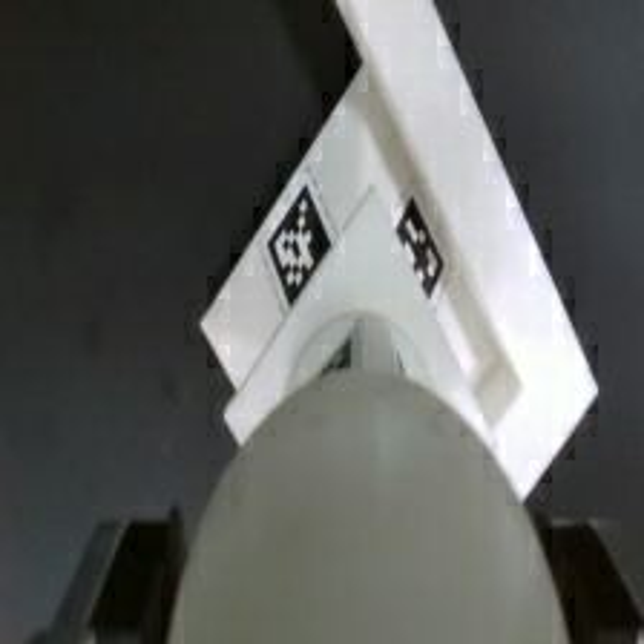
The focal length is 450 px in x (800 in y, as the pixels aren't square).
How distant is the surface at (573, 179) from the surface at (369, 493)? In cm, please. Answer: The surface at (369, 493) and the surface at (573, 179) sit about 15.9 centimeters from each other.
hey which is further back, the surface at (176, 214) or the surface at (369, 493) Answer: Checking the surface at (176, 214) against the surface at (369, 493), the farther from the camera turns out to be the surface at (176, 214).
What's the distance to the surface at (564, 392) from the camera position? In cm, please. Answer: Measured from the camera, the surface at (564, 392) is 16.5 centimeters away.
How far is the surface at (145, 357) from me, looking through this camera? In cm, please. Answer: Along the camera's viewing axis, the surface at (145, 357) is 19.3 centimeters out.
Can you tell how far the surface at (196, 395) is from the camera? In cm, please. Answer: From the viewpoint of this photo, the surface at (196, 395) is 19.5 centimeters away.
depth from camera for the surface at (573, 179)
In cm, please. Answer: Measured from the camera, the surface at (573, 179) is 18.4 centimeters away.
